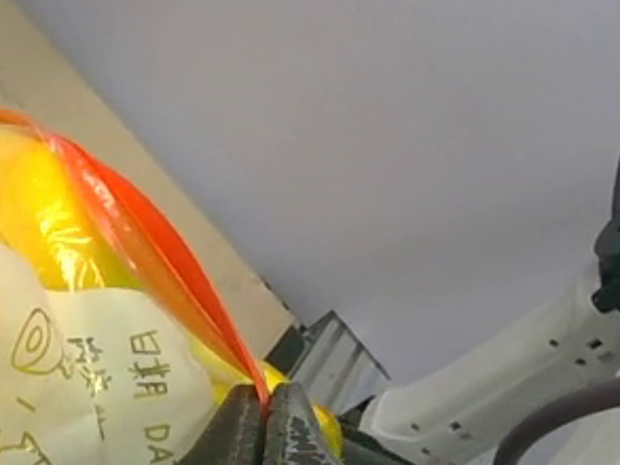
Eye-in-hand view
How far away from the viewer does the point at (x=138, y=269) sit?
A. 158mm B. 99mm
A

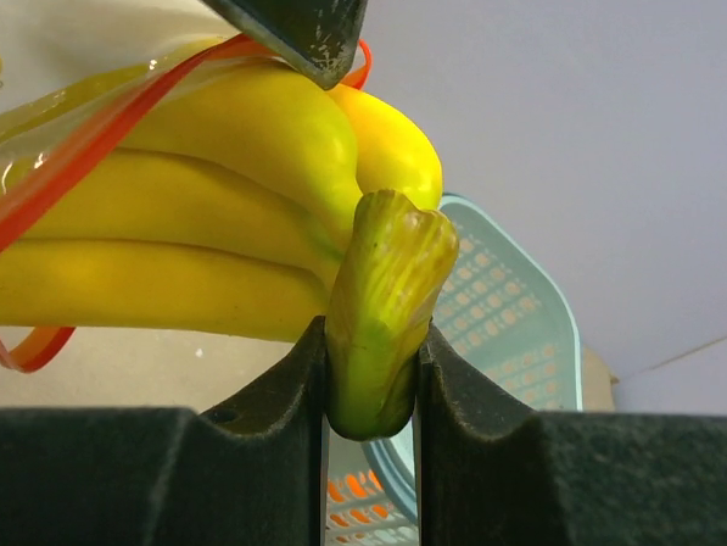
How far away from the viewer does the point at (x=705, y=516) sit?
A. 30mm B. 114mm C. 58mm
A

